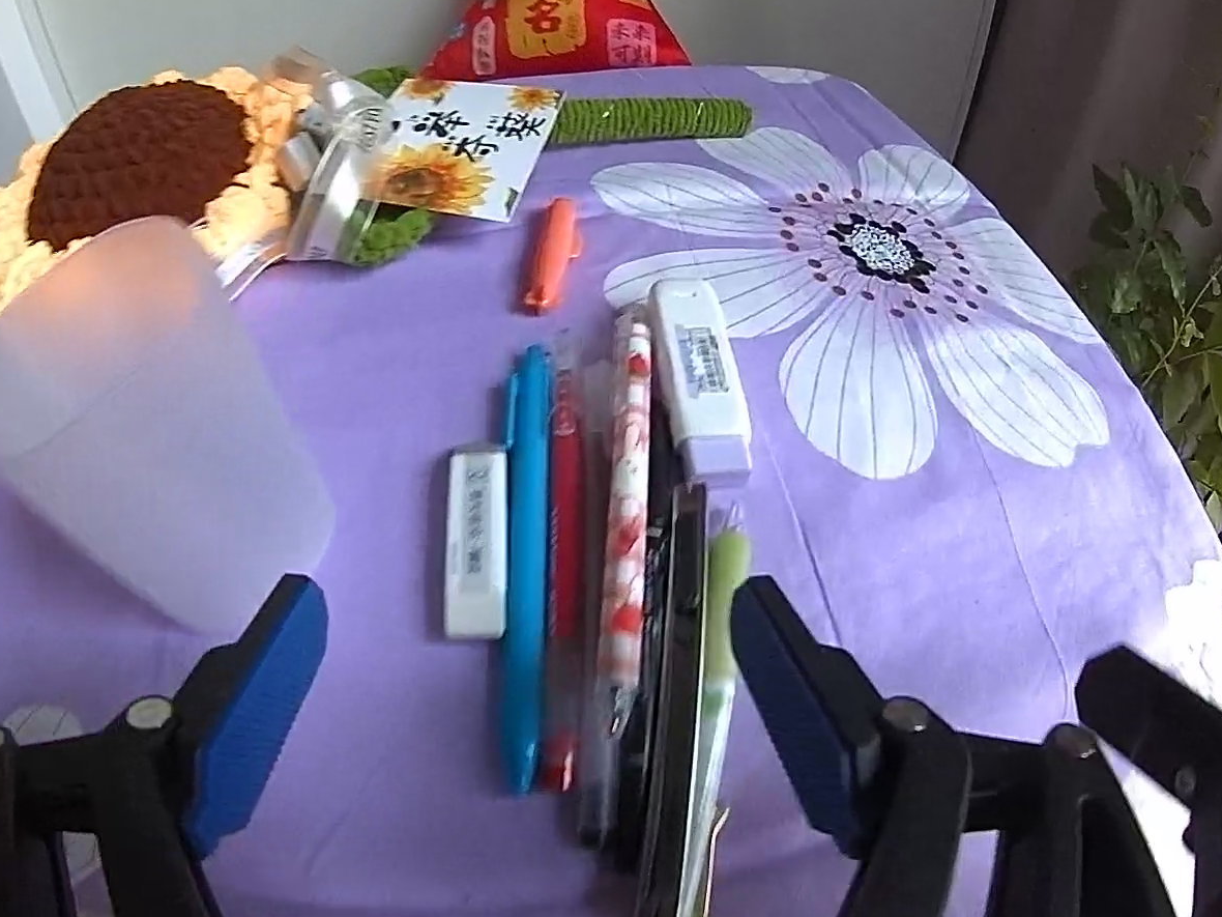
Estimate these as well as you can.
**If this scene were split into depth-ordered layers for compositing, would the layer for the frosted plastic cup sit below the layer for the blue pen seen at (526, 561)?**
no

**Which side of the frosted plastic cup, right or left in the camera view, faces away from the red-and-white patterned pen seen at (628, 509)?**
left

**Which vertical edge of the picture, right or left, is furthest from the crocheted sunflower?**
right

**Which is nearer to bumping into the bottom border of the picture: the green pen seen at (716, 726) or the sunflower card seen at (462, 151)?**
the green pen

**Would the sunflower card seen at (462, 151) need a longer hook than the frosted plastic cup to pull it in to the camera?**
yes

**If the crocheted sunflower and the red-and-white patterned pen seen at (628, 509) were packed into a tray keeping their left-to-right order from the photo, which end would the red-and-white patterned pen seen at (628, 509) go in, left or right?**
right

